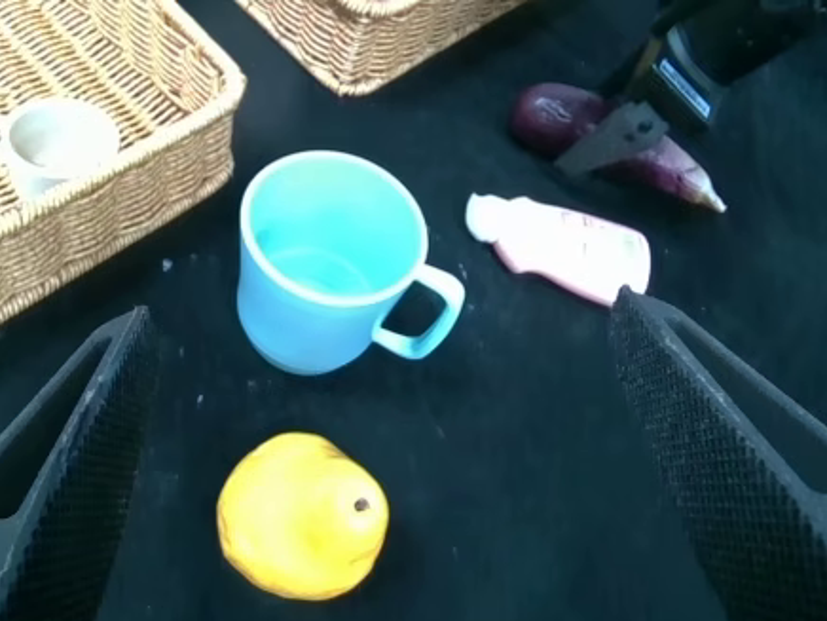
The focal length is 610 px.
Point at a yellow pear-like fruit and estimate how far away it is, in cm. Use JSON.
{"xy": [302, 515], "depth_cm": 23.3}
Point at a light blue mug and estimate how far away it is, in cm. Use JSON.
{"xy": [330, 259], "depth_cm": 33.3}
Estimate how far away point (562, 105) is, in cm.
41.8
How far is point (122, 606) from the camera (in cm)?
26.3
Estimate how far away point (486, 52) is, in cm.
48.0
